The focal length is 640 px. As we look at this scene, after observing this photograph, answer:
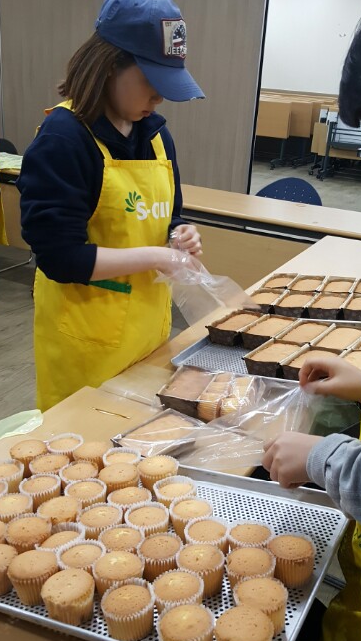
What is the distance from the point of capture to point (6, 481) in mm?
1241

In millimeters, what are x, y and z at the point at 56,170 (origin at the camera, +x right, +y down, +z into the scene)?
(-313, -376, 1631)

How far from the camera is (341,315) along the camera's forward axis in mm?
2093

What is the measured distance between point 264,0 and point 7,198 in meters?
2.56

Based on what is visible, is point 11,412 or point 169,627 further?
point 11,412

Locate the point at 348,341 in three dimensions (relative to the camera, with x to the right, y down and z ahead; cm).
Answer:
(49, 6, 187)

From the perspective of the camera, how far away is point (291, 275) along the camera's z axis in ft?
8.18

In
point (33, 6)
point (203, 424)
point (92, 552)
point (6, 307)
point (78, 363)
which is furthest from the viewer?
point (33, 6)

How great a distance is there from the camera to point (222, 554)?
104 centimetres

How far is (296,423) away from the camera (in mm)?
1518

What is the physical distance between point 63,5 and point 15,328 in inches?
134

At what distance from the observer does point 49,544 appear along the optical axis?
107 centimetres

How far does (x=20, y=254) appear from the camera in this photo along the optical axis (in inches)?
251

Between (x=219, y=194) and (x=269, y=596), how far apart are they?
3998 mm

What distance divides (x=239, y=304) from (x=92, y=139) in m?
0.75

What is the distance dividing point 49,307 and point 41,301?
5cm

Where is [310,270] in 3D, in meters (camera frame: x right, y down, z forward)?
(0.57, -0.22, 2.84)

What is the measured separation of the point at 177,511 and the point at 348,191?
8.98 metres

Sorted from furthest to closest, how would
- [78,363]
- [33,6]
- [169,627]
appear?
[33,6] > [78,363] > [169,627]

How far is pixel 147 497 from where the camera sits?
121 cm

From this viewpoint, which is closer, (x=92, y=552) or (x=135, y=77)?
(x=92, y=552)

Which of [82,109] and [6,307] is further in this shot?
[6,307]

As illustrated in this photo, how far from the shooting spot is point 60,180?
64.0 inches
